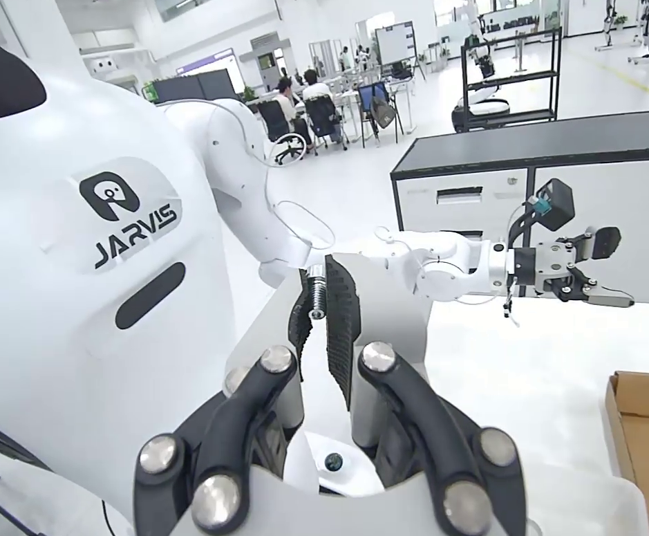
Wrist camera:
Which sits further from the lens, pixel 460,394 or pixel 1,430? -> Pixel 460,394
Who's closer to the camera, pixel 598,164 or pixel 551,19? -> Pixel 598,164
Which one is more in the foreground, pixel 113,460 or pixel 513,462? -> Pixel 513,462
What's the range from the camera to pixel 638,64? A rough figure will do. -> Approximately 439 cm
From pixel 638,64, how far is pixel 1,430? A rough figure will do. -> Approximately 716 cm
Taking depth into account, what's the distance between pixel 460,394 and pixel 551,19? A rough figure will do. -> Approximately 705 cm
